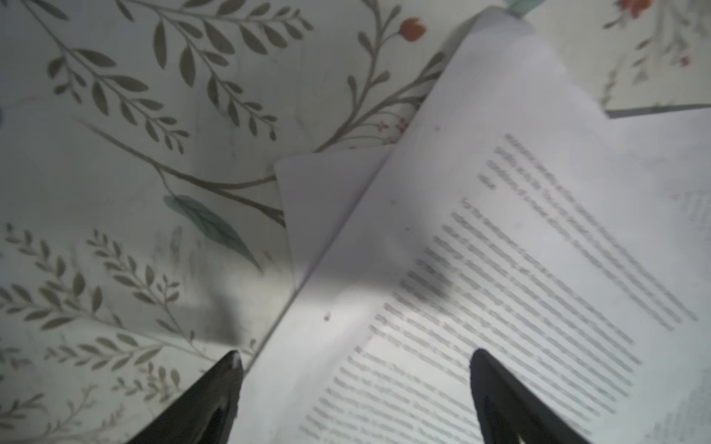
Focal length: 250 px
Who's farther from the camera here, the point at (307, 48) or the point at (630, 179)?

The point at (630, 179)

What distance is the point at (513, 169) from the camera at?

0.102 m

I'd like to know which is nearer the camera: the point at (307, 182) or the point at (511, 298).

The point at (307, 182)

